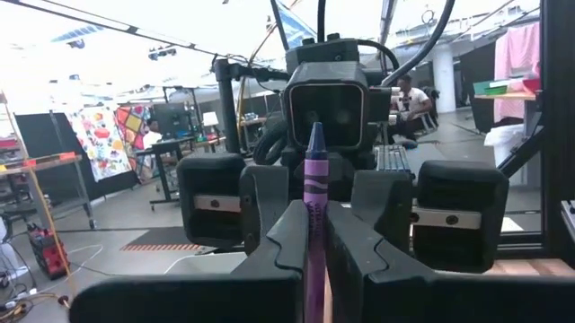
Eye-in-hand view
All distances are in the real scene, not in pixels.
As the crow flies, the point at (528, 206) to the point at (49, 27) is five hundred ninety-one centimetres.
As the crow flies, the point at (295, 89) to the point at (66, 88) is five hundred ninety-five centimetres.
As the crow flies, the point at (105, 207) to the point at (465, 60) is six hundred one centimetres.
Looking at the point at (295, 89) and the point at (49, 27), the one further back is the point at (49, 27).
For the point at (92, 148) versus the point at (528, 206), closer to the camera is the point at (528, 206).
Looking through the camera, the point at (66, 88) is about four hundred seventy-one centimetres away.
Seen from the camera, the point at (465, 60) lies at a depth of four hundred eight centimetres.
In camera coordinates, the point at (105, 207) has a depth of four hundred seventy-nine centimetres.
